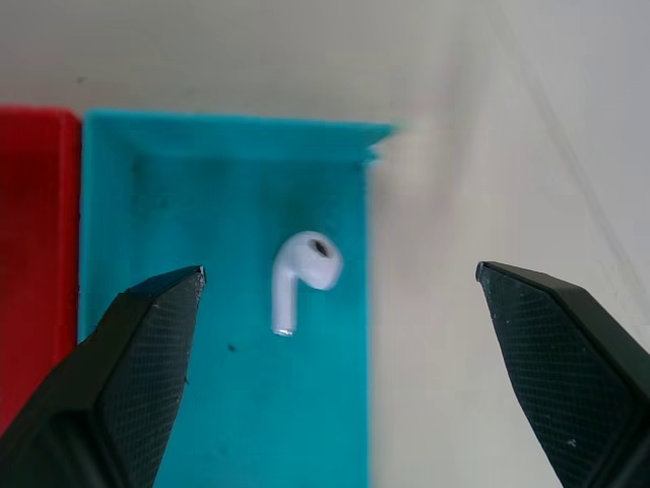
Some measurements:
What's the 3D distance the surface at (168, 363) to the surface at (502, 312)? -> About 7.4cm, straight-line.
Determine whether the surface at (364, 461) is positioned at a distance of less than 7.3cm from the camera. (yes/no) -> no
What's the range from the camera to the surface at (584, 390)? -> Close to 6.5cm.
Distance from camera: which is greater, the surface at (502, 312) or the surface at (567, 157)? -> The surface at (567, 157) is deeper.
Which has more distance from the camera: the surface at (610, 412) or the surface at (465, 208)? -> The surface at (465, 208) is further.
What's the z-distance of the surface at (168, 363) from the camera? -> 7.6cm.
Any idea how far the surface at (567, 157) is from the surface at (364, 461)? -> Somewhere around 14.7cm.
